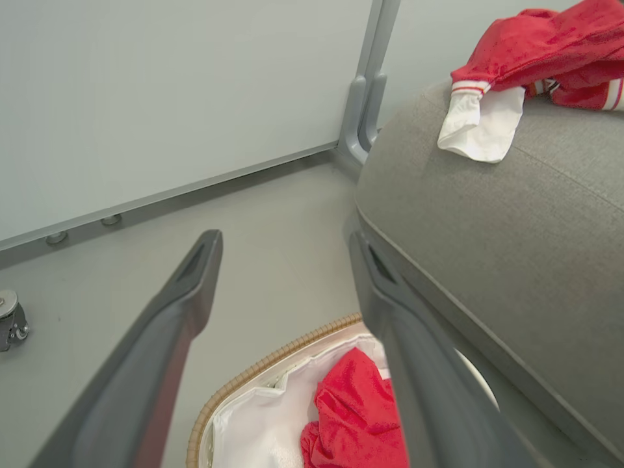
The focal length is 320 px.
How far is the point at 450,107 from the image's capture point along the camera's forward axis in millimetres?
404

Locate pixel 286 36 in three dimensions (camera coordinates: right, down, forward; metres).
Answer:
(-0.043, -0.345, 0.533)

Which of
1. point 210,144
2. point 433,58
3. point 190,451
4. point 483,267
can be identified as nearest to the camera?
point 190,451

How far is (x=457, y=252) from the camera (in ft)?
1.44

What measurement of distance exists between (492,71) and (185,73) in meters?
0.42

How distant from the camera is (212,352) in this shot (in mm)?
479

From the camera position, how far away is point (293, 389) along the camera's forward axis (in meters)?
0.39

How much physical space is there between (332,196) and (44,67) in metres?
0.58

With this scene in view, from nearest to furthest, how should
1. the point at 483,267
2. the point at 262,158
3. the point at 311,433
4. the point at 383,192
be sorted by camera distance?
the point at 311,433, the point at 483,267, the point at 383,192, the point at 262,158

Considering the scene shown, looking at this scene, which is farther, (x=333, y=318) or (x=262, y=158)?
(x=262, y=158)

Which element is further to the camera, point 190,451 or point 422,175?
point 422,175

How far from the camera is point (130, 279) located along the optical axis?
53.7 cm

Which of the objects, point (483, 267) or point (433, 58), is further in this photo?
point (433, 58)

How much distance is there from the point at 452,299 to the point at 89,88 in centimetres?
59.8

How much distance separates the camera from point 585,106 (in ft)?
1.29

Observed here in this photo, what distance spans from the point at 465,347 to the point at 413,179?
0.28 meters

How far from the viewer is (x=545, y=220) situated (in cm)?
35.6

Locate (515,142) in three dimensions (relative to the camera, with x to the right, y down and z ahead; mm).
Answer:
(232, -106, 379)

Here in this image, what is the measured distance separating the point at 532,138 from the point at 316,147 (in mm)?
478

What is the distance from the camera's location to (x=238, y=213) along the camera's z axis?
68.6 cm

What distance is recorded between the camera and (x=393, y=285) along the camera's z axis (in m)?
0.09

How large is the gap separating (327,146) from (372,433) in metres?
0.63

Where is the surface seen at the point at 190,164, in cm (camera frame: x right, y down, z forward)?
(-23.4, -13.5, 58.6)
